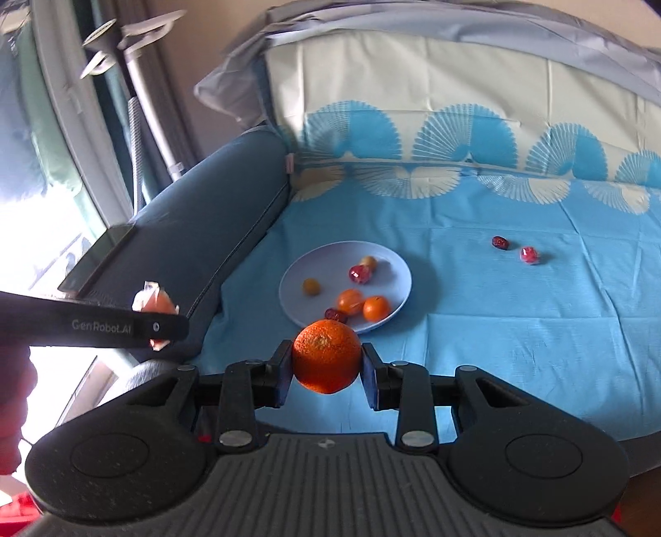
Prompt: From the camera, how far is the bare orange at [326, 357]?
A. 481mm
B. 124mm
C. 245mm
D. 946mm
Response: B. 124mm

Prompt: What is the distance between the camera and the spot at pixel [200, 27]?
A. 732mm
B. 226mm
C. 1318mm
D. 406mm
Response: A. 732mm

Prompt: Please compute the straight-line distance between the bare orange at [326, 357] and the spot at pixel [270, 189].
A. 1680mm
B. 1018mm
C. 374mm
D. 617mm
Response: D. 617mm

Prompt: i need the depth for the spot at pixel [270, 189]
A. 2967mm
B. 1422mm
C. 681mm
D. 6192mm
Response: C. 681mm

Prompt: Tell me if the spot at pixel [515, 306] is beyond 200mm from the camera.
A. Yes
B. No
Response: A. Yes

